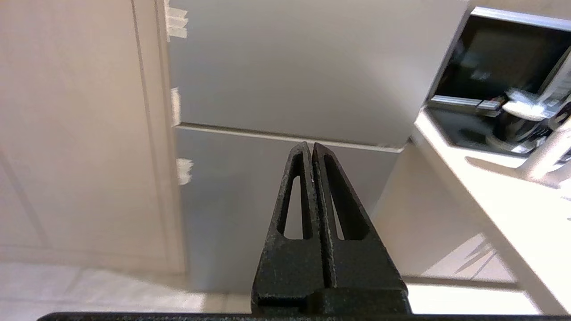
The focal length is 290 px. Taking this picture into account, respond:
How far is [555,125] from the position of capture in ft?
2.047

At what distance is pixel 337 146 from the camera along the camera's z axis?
0.762 meters

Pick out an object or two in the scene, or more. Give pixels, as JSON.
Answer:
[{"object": "shut fridge drawer", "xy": [289, 80]}]

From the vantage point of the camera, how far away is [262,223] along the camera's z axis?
0.930 meters

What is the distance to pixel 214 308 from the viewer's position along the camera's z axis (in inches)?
41.96
